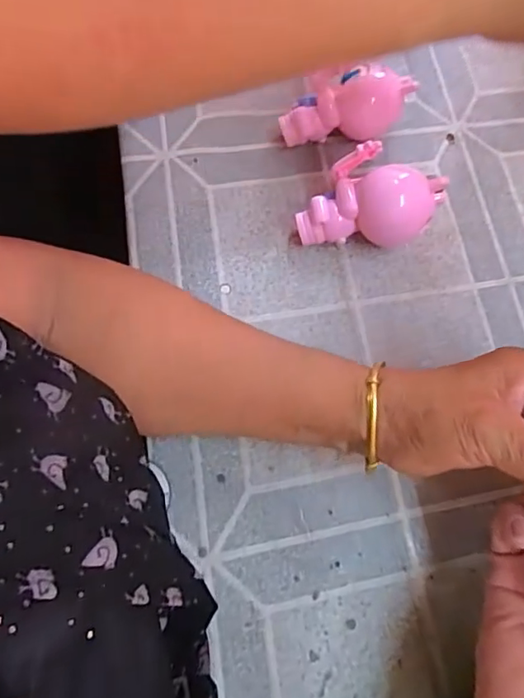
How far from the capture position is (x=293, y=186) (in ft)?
1.242

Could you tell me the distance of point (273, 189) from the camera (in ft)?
1.241

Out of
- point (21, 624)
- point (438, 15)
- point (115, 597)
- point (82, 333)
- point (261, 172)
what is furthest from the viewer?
point (261, 172)

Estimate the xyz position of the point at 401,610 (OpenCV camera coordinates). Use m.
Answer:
(0.081, 0.147, 0.320)

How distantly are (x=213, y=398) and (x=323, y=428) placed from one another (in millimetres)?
61

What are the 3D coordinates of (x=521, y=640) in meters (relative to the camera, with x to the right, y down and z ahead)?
(0.119, 0.131, 0.250)

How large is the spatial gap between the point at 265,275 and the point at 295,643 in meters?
0.217

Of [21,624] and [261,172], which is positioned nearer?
[21,624]

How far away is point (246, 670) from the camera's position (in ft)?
1.033

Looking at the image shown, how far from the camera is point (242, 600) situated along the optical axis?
32.0 cm

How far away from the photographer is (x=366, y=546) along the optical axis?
32.6 centimetres

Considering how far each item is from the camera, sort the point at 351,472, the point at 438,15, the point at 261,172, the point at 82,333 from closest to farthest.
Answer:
the point at 438,15 → the point at 82,333 → the point at 351,472 → the point at 261,172

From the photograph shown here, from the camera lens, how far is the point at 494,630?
259mm

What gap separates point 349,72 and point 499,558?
1.023 feet

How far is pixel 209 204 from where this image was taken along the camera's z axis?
1.235ft

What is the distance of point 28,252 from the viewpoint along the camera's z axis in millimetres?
303

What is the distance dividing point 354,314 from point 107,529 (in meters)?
0.207

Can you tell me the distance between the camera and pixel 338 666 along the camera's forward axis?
314 mm

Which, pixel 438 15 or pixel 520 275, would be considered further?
pixel 520 275

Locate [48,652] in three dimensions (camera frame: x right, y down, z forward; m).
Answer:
(-0.065, 0.092, 0.188)

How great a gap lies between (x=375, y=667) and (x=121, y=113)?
311 millimetres

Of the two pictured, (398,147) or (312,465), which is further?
(398,147)

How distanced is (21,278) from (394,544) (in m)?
0.262
